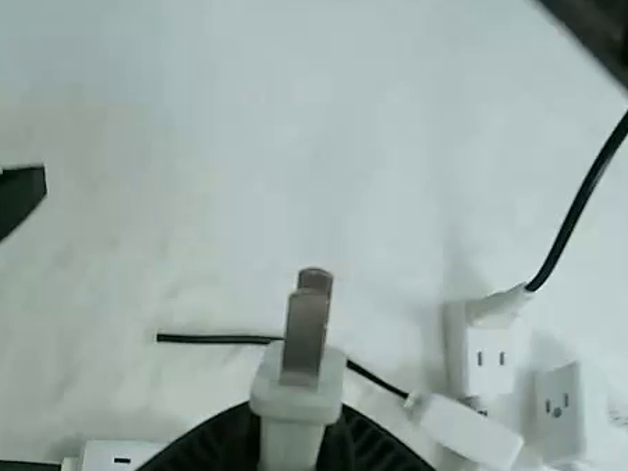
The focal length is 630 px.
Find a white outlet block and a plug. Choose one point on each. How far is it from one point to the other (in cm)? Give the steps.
White outlet block: pixel (109, 461), depth ~ 29.2 cm
Plug: pixel (570, 392), depth ~ 31.3 cm
Offset across the image ~ 22.3 cm
Depth offset = 31.3 - 29.2 = 2.1 cm
Straight-line distance = sqrt(offset across the image**2 + depth offset**2) = sqrt(22.3**2 + 2.1**2) = 22.4 cm
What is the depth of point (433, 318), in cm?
33.4
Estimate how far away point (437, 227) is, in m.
0.342
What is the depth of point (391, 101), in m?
0.349
